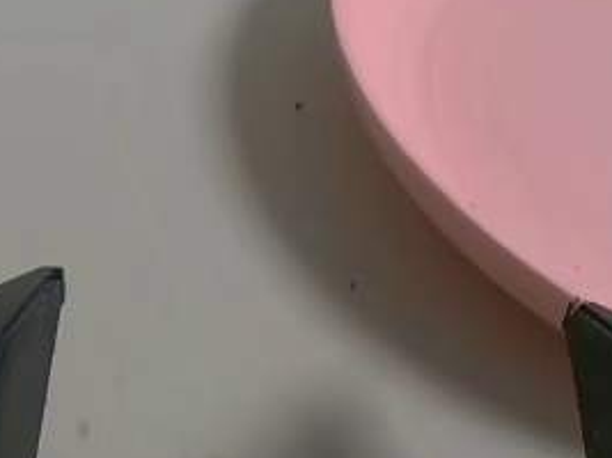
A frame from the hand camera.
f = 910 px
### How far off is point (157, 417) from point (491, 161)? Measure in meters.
0.094 m

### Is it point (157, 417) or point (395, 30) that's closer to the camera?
point (157, 417)

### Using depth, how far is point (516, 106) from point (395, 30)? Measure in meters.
0.034 m

